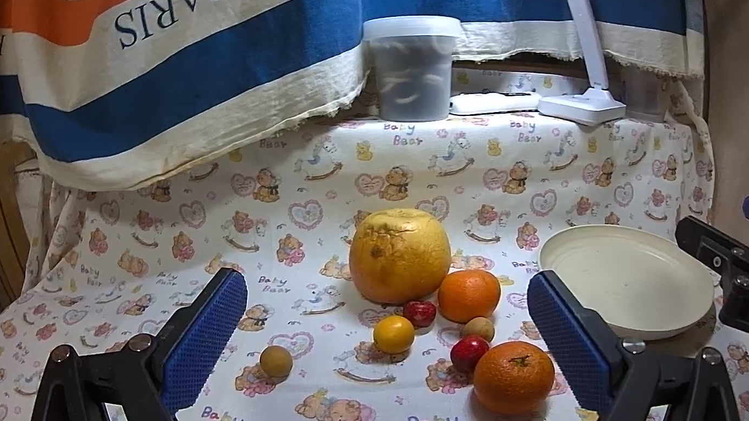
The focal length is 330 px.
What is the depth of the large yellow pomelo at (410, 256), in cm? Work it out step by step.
Physical size ≈ 8.3 cm
Edge pixels: (349, 256), (450, 256)
Size in the image = 450 − 349 = 101 px
Depth = focal length × physical size / size in the image = 330 × 8.3 / 101 = 27.1 cm
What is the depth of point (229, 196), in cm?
32.8
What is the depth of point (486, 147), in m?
0.330
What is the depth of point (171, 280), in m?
0.299
